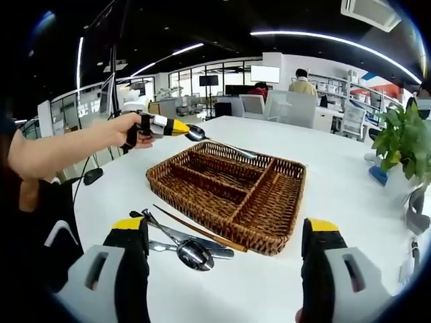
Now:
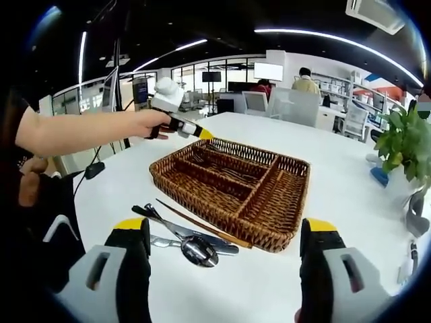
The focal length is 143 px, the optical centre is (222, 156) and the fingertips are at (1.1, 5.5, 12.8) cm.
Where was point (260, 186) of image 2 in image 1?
[255, 189]
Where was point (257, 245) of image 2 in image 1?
[252, 249]
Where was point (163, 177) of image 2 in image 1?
[159, 183]
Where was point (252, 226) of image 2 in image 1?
[246, 230]
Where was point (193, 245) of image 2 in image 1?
[189, 249]
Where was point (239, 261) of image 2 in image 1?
[235, 264]
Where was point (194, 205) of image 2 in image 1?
[189, 210]
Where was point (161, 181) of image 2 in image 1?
[157, 187]
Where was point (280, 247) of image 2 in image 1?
[275, 250]
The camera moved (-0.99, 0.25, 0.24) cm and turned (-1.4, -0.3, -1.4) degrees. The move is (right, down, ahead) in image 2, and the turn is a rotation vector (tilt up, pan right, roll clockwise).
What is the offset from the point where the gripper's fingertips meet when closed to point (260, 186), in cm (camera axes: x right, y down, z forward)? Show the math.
Match in image 1: (255, 189)
Lens distortion: small
Corrected for the turn = (255, 189) rotated by (1.4, 0.3, 1.4) degrees = (255, 186)
Disparity in x = 255 - 260 = -5 px, too small to triangulate
Depth by eye ≈ 28.3 cm
Right of the camera ≈ 7.9 cm
Down from the camera ≈ 6.0 cm
Offset = (right, down, depth) - fingertips = (7.9, 6.0, 28.3) - (1.1, 5.5, 12.8) = (6.8, 0.5, 15.5) cm
Between the fingers? no
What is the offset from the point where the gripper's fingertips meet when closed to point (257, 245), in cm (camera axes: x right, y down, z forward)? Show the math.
Match in image 1: (252, 249)
Lens distortion: too large to triangulate
Depth by eye ≈ 19.5 cm
Right of the camera ≈ 5.7 cm
Down from the camera ≈ 14.5 cm
Offset = (right, down, depth) - fingertips = (5.7, 14.5, 19.5) - (1.1, 5.5, 12.8) = (4.6, 9.0, 6.7) cm
Between the fingers? no
